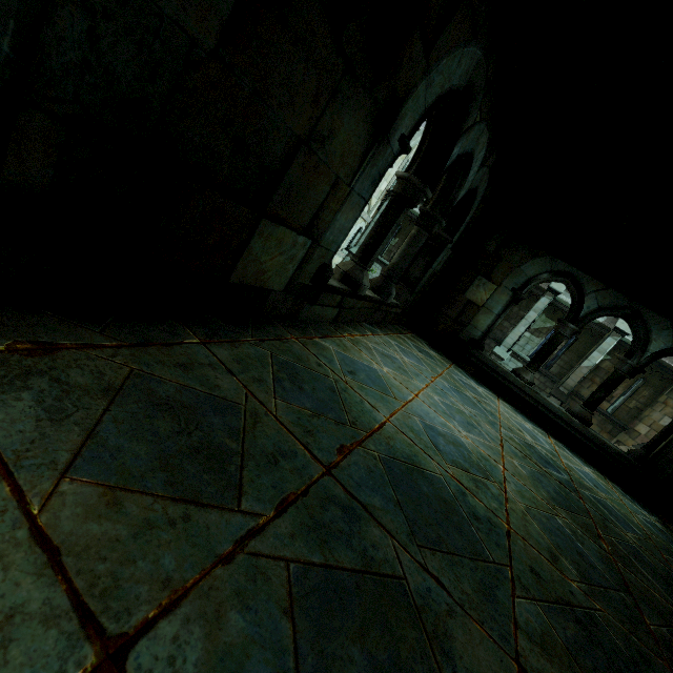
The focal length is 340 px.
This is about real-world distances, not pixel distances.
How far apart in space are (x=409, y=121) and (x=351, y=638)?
267 cm

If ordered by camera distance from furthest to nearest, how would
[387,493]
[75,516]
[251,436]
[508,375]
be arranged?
1. [508,375]
2. [387,493]
3. [251,436]
4. [75,516]

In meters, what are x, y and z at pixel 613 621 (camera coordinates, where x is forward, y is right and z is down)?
(1.67, 1.37, 1.41)

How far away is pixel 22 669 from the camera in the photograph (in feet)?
1.74

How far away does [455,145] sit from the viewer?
9.98ft

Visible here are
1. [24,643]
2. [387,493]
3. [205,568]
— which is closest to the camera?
[24,643]

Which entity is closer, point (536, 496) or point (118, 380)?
point (118, 380)

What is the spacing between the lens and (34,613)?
0.59 m

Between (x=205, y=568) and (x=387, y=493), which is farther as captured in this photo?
(x=387, y=493)

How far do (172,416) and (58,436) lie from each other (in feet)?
1.06

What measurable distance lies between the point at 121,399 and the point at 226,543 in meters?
0.57

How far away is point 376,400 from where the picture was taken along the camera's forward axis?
235 centimetres

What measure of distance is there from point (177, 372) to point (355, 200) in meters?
1.69

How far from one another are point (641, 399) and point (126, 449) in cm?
2309

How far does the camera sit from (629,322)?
16.4ft

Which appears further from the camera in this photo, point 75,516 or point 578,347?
point 578,347

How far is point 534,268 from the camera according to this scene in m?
5.41

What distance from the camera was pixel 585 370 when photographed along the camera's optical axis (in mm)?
17766

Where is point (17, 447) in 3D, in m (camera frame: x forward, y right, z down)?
(0.80, -0.75, 0.26)

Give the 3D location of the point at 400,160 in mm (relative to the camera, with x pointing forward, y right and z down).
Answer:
(20844, 3941, -10910)

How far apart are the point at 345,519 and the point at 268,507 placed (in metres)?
0.31

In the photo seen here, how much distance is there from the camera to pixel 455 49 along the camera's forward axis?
7.07ft

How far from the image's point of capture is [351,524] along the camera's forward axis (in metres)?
1.21
